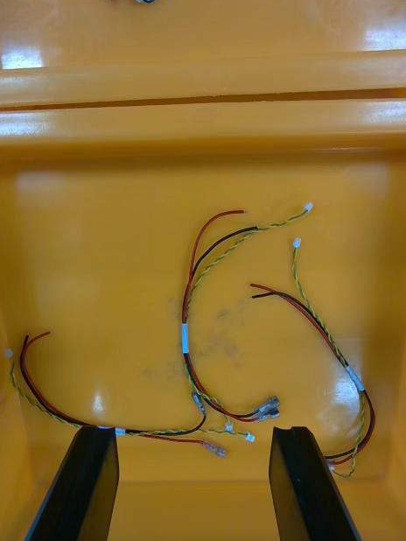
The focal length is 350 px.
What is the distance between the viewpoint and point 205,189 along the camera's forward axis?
0.225 meters

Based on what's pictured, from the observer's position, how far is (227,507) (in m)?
0.276

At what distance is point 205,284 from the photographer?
0.243 metres

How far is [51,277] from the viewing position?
24.0 cm

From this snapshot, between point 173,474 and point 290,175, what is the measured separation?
0.255 m

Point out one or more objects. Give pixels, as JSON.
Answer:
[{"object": "cables", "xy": [185, 338]}]

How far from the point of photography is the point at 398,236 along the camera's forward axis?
0.236 m

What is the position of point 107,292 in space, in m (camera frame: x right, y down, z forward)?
(-0.068, 0.016, 0.243)

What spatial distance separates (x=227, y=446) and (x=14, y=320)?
0.193 meters

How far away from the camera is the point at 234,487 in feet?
0.951

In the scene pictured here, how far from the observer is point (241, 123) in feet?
0.508

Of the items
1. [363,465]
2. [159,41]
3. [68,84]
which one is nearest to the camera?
[68,84]

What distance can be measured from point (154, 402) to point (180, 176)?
171 mm

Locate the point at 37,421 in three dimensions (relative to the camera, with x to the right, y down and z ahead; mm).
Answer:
(-133, 121, 273)

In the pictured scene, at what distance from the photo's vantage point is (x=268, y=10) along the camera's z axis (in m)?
0.197

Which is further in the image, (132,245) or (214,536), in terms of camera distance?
(214,536)

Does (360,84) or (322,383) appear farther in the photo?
(322,383)

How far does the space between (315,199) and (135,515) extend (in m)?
0.276
